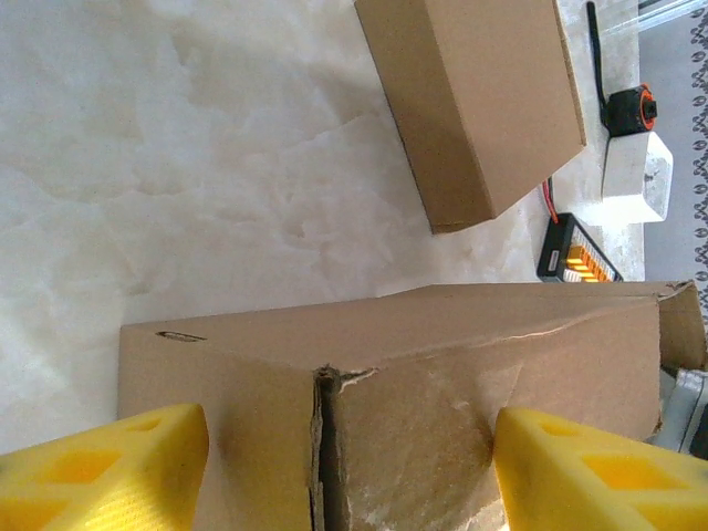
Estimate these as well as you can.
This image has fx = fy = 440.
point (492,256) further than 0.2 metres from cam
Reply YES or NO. YES
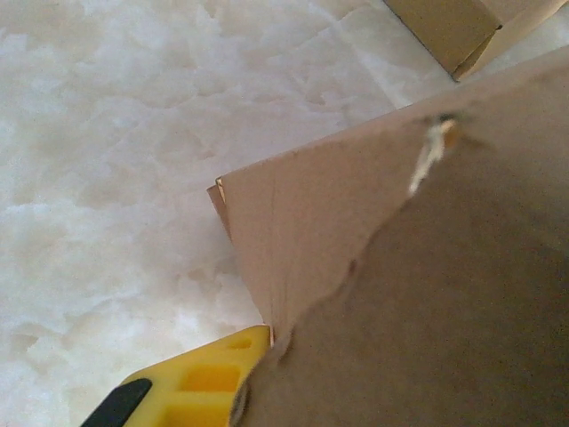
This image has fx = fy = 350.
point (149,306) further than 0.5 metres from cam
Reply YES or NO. NO
